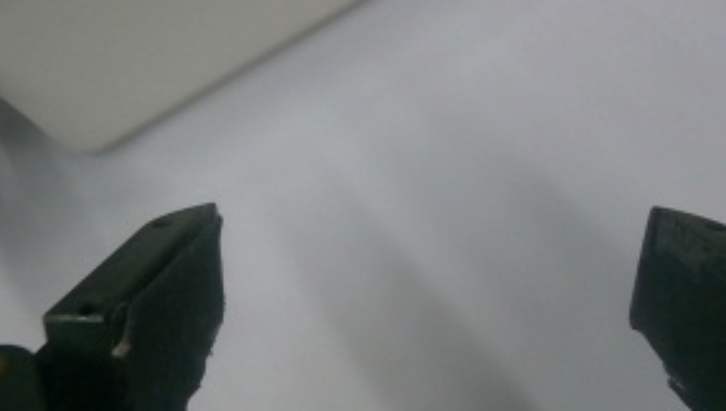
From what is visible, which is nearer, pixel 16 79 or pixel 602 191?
pixel 16 79

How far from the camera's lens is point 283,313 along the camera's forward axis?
8.63 inches

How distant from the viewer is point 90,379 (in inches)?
2.54

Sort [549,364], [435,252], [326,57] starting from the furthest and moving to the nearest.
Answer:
[326,57], [435,252], [549,364]

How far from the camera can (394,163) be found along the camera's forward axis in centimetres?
24.4

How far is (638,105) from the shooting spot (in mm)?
243

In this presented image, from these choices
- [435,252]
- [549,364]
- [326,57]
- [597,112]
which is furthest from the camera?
[326,57]

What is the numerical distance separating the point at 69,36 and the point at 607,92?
22.3cm

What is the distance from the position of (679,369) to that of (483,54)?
20.9 cm

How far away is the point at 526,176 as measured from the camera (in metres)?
0.234

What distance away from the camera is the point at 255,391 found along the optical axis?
0.206 metres

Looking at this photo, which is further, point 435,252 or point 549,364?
point 435,252

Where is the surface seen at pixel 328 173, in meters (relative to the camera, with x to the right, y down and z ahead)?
(-0.015, -0.014, 0.246)

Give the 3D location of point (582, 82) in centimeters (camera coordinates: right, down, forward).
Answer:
(10.1, -5.7, 25.2)

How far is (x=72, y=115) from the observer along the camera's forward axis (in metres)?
0.231

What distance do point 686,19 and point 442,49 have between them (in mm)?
117

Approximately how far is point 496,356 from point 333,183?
3.89 inches

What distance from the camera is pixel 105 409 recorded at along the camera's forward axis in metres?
0.065

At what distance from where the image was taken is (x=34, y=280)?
0.239 m

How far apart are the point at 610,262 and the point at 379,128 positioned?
0.372ft

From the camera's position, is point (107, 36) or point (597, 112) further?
point (597, 112)

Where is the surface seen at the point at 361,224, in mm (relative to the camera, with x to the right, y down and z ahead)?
(0, 8, 233)

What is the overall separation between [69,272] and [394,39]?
0.185 metres
